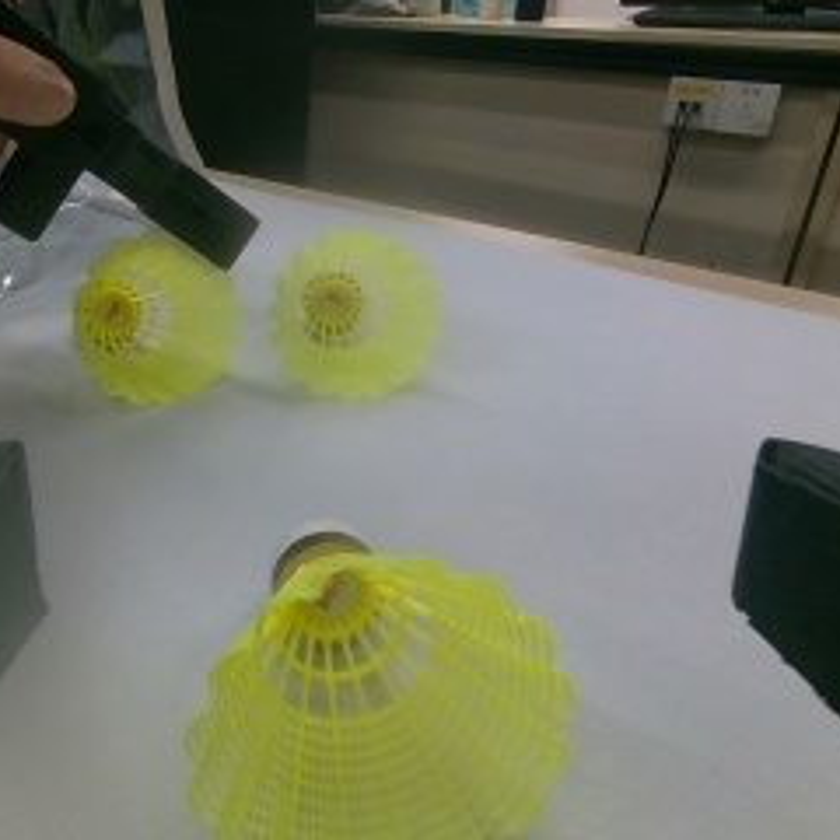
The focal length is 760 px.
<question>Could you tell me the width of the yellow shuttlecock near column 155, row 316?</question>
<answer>Roughly 0.060 m.</answer>
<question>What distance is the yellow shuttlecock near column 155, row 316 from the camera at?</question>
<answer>Roughly 0.285 m.</answer>
